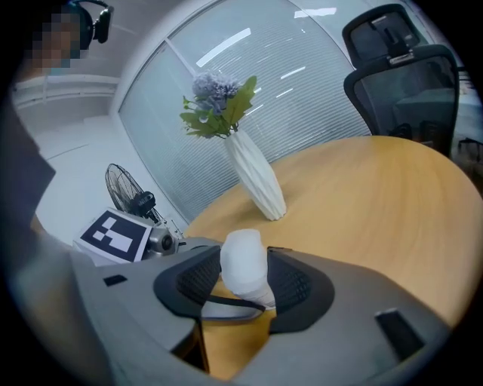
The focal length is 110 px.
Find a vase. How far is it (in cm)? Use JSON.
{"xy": [255, 173], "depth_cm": 21.3}
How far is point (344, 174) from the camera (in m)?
0.243
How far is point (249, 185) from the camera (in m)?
0.228
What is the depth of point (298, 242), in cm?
17.5
